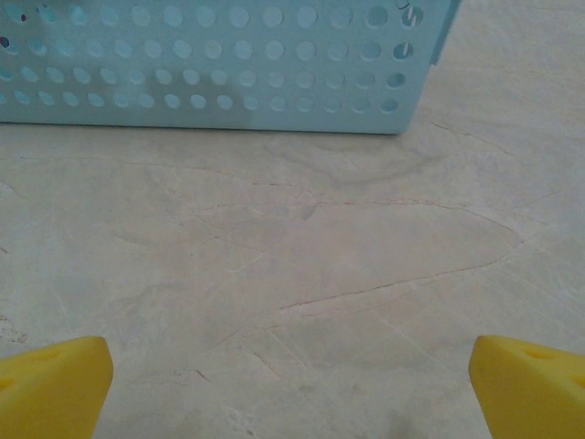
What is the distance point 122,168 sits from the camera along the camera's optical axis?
0.20 metres

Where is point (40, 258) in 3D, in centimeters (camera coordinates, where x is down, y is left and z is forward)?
(1.8, 11.6, 16.6)

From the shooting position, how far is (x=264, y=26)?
0.16 meters

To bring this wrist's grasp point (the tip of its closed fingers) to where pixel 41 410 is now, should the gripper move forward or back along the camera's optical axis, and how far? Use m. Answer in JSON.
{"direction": "back", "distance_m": 0.024}

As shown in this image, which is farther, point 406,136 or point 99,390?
point 406,136

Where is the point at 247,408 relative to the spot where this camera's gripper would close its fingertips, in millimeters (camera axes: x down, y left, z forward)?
(32, 15, 36)

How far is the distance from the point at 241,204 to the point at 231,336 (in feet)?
0.22

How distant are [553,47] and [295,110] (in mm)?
220

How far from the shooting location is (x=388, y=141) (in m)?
0.21

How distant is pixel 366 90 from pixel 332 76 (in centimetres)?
1.9

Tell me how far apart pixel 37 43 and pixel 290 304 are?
175 millimetres

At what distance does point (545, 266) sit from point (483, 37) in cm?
20.6

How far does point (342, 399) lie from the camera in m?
0.13

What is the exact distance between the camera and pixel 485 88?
239 mm

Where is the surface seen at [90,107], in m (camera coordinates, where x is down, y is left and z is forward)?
(-0.065, 0.113, 0.204)

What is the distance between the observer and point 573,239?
0.17 m

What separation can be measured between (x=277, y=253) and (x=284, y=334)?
1.48 inches

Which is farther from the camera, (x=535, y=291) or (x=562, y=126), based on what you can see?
(x=562, y=126)

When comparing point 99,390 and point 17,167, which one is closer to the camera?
point 99,390

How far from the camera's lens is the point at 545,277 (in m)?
0.16

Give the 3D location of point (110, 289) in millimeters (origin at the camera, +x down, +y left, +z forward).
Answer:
(30, 78, 157)

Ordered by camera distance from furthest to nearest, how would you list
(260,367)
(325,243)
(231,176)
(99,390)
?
(231,176) > (325,243) > (260,367) > (99,390)

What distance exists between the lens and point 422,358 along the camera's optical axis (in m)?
0.14

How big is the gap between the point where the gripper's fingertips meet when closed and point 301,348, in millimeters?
50

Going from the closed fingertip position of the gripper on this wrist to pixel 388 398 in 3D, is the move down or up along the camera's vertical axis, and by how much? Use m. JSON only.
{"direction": "down", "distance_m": 0.029}

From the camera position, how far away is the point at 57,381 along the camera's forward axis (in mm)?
74

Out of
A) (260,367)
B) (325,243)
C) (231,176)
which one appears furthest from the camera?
(231,176)
